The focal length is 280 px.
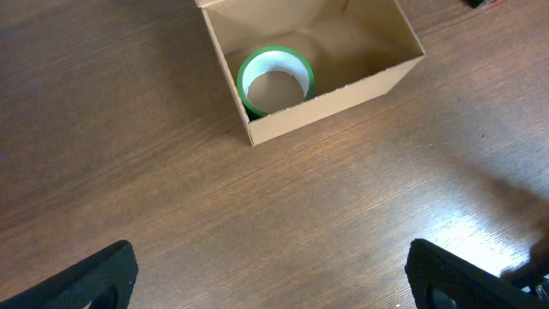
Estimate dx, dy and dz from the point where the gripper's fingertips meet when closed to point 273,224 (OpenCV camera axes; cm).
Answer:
(-0.1, 5.2, 25.0)

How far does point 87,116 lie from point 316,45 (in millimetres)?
321

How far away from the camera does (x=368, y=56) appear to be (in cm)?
37.4

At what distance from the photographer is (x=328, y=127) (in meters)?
0.366

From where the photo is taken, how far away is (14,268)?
33.3 cm

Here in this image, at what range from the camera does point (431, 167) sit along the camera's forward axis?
35.9cm

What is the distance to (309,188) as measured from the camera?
1.158ft

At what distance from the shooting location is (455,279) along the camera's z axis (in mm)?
72

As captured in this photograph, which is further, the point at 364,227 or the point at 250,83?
the point at 250,83

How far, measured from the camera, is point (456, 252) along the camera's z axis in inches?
13.49

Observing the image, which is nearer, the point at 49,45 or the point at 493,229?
the point at 493,229

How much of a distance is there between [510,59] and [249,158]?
0.389m

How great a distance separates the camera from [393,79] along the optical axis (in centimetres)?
31.9

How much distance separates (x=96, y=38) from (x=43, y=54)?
0.074m

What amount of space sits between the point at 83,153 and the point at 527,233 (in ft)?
1.887

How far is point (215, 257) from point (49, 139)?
0.870 ft

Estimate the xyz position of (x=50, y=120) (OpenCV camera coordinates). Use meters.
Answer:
(-0.296, -0.046, 0.362)

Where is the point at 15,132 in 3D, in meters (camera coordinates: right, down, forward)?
(-0.339, -0.030, 0.359)

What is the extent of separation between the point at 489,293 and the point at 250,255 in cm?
30.3

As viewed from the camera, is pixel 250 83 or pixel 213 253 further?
pixel 250 83

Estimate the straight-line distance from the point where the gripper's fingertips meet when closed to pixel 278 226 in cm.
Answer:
25.6

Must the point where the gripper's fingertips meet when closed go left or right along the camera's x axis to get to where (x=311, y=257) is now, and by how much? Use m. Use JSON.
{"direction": "right", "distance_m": 0.046}

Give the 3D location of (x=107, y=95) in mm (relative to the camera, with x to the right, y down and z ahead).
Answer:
(-224, -80, 369)

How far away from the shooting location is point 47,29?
0.383m

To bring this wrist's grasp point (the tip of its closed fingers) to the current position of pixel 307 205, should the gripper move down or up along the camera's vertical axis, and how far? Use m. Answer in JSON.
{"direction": "down", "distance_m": 0.029}
